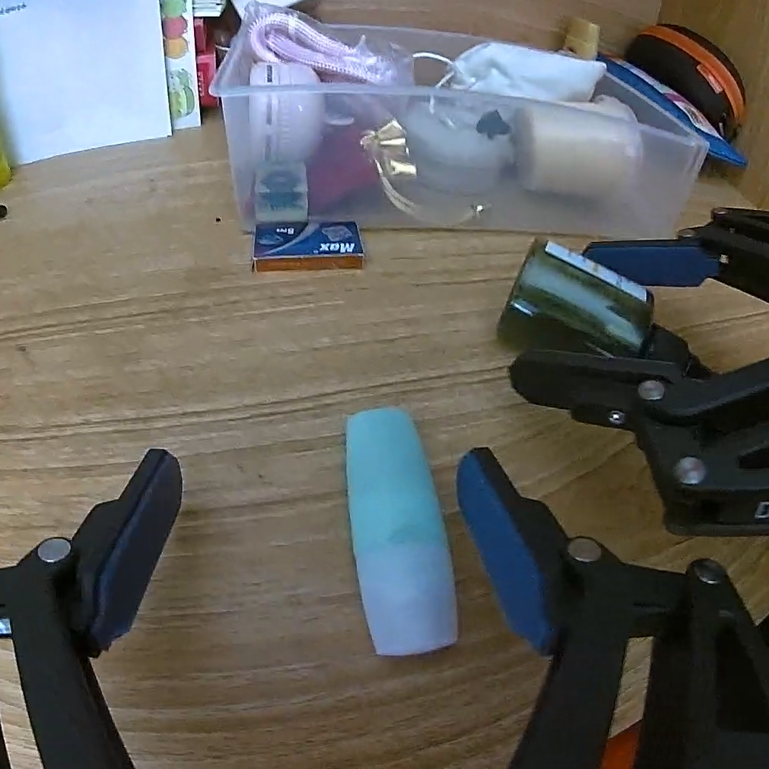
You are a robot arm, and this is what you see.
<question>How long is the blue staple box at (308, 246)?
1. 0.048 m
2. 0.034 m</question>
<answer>1</answer>
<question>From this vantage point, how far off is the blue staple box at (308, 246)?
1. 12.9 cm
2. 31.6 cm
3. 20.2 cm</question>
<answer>3</answer>
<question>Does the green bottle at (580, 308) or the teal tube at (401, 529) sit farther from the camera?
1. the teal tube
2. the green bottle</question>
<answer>2</answer>
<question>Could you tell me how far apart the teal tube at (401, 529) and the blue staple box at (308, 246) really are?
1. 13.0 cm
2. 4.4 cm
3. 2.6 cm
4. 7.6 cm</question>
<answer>1</answer>
